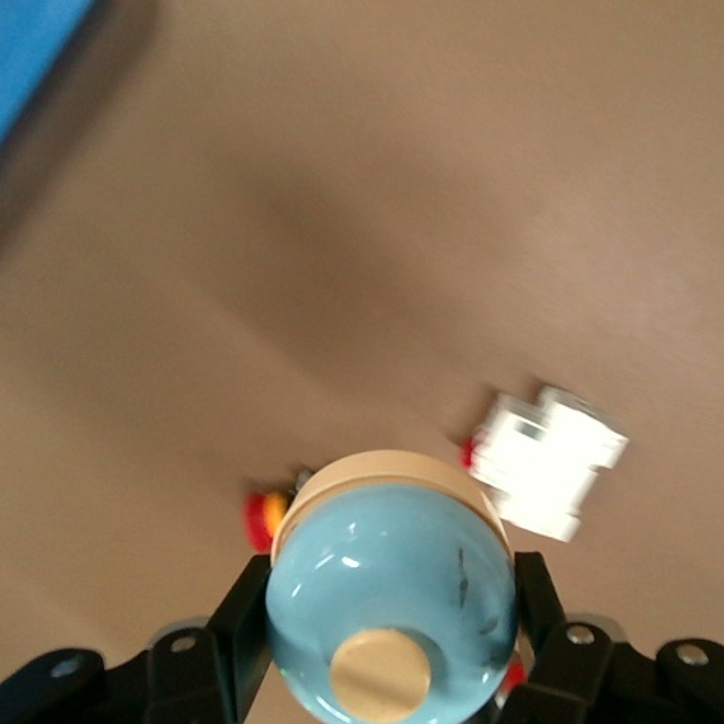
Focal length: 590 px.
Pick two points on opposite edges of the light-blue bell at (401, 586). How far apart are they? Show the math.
Actual span ≈ 5.4 cm
Opposite edges: (267, 586), (515, 586)
Span in pixels = 515 − 267 = 248 px
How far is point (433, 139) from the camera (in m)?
0.32
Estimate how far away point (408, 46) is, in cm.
30.7
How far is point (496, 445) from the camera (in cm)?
32.6
